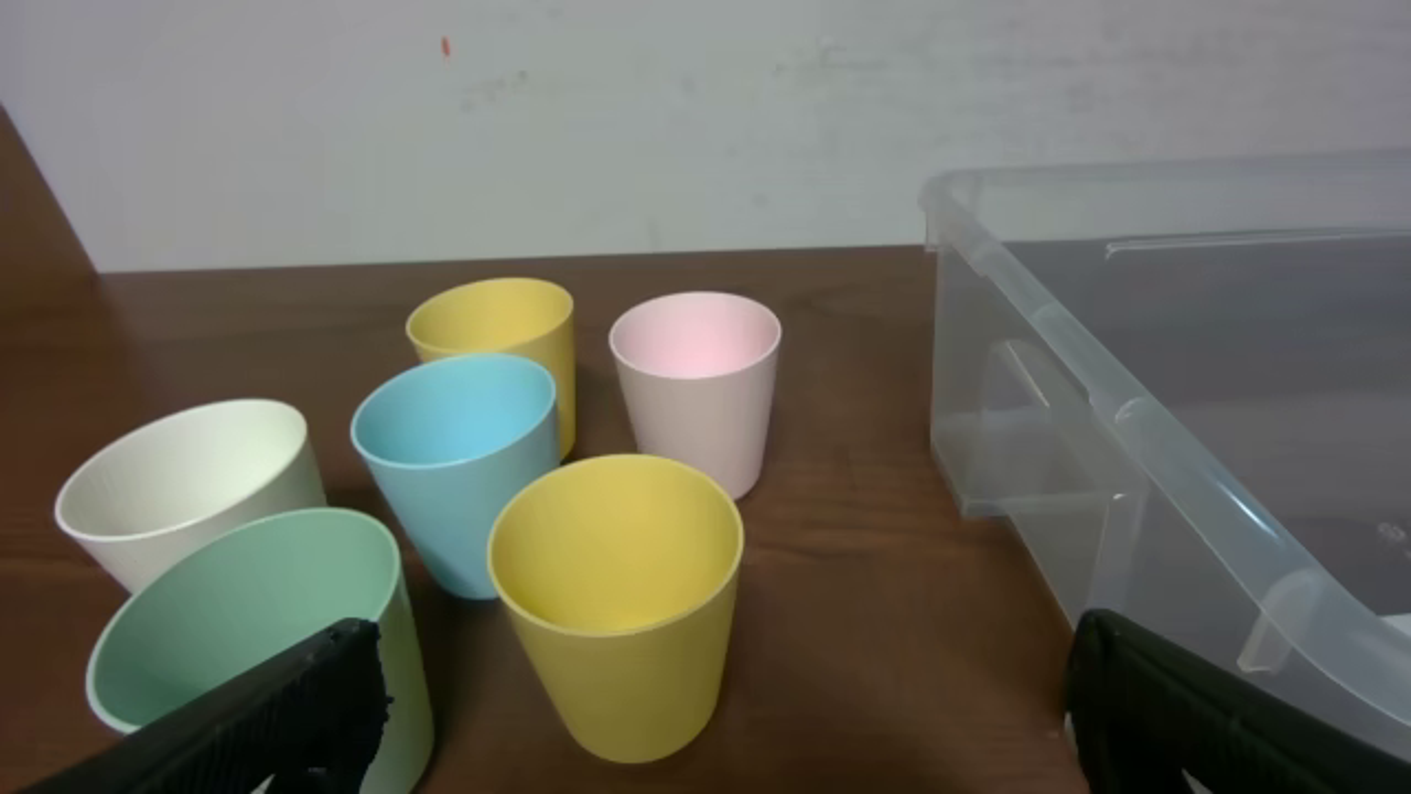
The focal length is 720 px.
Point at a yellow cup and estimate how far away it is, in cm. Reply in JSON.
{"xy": [620, 532], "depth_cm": 25.2}
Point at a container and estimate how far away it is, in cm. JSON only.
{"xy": [1173, 371], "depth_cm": 38.9}
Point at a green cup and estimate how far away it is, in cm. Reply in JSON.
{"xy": [300, 572], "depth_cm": 23.3}
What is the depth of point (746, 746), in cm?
24.5
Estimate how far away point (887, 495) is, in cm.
34.8
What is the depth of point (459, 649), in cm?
28.1
